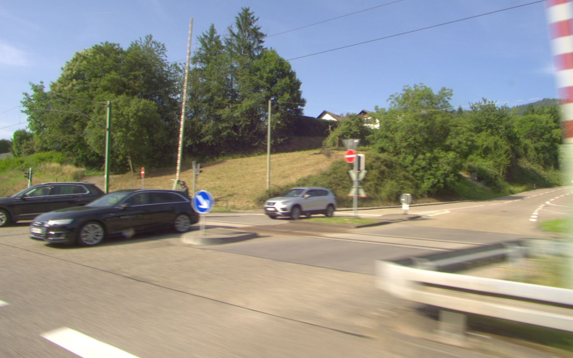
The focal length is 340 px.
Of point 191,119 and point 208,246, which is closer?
point 208,246

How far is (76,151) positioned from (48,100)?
22.5ft

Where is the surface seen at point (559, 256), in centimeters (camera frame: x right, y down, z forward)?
(414, 113, 496)

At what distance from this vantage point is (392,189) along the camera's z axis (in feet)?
114

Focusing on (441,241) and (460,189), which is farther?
(460,189)

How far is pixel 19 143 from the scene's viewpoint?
58.4 m

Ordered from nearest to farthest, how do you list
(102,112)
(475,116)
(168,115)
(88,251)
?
(88,251)
(102,112)
(168,115)
(475,116)

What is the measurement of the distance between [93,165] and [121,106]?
14816 millimetres

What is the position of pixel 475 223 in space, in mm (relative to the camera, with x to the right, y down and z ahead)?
(9758, 2213, 17054)

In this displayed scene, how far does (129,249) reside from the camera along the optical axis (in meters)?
8.23

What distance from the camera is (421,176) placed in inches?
1604

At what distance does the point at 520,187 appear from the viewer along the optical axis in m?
65.8

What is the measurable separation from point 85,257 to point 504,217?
23458 millimetres

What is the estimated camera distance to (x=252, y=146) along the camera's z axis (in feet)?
157

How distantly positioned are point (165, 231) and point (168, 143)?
39.0m

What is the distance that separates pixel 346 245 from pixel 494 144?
68271 mm

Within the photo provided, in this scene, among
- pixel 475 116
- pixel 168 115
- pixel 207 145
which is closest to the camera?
pixel 168 115

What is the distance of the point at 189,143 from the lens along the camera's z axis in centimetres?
4464

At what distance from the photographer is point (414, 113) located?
1634 inches

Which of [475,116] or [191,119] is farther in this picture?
[475,116]

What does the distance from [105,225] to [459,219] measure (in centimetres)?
1782

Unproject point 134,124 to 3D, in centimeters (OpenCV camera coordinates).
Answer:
(-1647, -566, 3710)

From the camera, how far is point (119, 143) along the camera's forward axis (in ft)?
117
